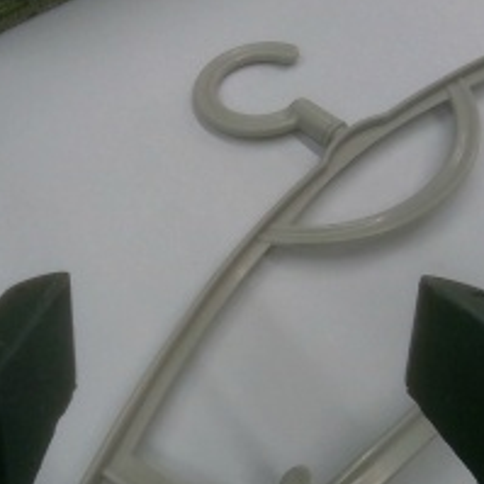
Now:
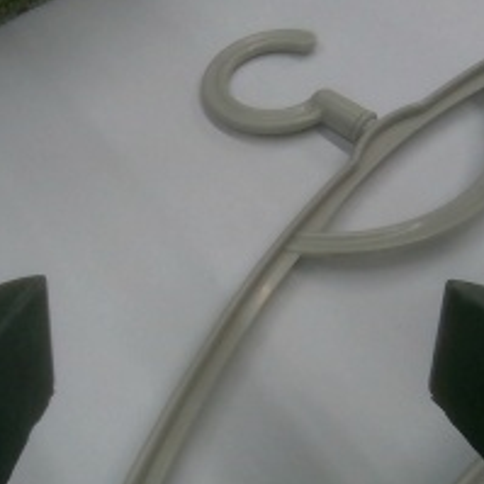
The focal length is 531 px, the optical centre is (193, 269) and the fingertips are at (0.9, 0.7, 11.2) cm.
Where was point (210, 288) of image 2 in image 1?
[192, 270]
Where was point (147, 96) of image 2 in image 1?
[144, 98]
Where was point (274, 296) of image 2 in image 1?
[246, 278]
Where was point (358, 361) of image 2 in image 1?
[317, 335]
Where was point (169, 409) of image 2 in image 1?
[150, 371]
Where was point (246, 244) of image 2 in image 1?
[225, 233]
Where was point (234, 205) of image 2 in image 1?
[217, 199]
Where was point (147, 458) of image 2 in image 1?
[130, 410]
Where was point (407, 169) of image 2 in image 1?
[371, 171]
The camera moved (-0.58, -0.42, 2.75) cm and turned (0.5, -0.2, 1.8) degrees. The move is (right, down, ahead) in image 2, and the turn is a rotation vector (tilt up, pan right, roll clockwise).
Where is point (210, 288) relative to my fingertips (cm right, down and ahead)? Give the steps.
In image 1: (192, 270)
Lens distortion: small
Corrected for the turn = (192, 270) rotated by (-0.5, 0.2, -1.8) degrees = (194, 275)
Parallax in x = 194 - 210 = -16 px
Pixels from centre = 194 - 193 = 1 px
Depth = (focal length · move right - pixels from centre · move ahead) / parallax = (531 · (-0.58) - 1 · 2.75) / (-16) = (-307.98 - 2.75) / (-16) = -310.73 / (-16) = 19.4 cm
Right of the camera = (x - centre x) · depth / focal length = (210 - 193) · 19.4 / 531 = 0.6 cm
Down from the camera = (y - centre y) · depth / focal length = (288 - 269) · 19.4 / 531 = 0.7 cm
Offset = (right, down, depth) - fingertips = (0.6, 0.7, 19.4) - (0.9, 0.7, 11.2) = (-0.3, 0.0, 8.2) cm
Between the fingers? no
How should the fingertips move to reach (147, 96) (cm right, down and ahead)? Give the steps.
In image 1: (144, 98)
Lens distortion: small
Corrected for the turn = (144, 98) rotated by (-0.5, 0.2, -1.8) degrees = (141, 105)
Parallax in y = 105 - 96 = 9 px, too small to triangulate
Depth ≈ 24.0 cm
Right of the camera = (x - centre x) · depth / focal length = (147 - 193) · 24.0 / 531 = -2.1 cm
Down from the camera = (y - centre y) · depth / focal length = (96 - 269) · 24.0 / 531 = -7.8 cm
Offset = (right, down, depth) - fingertips = (-2.1, -7.8, 24.0) - (0.9, 0.7, 11.2) = (-3.0, -8.5, 12.8) cm
Between the fingers? no
